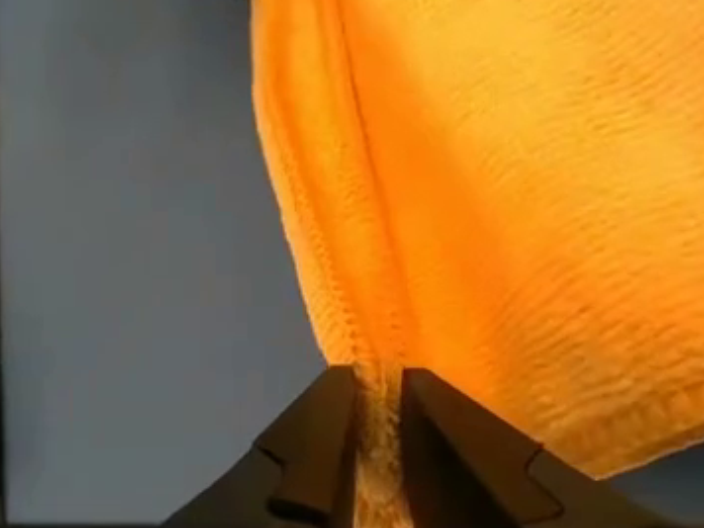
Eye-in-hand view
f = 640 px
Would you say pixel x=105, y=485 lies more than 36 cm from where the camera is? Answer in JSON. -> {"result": false}
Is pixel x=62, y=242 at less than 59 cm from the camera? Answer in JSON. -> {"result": true}
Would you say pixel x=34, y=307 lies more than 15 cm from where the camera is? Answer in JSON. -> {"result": true}
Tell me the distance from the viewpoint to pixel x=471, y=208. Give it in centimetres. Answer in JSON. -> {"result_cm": 13.0}
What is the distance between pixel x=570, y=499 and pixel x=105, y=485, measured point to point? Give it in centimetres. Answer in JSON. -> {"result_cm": 20.0}
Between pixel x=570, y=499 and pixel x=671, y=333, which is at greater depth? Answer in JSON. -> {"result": "pixel x=671, y=333"}
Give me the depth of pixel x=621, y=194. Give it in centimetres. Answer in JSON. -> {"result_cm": 11.3}
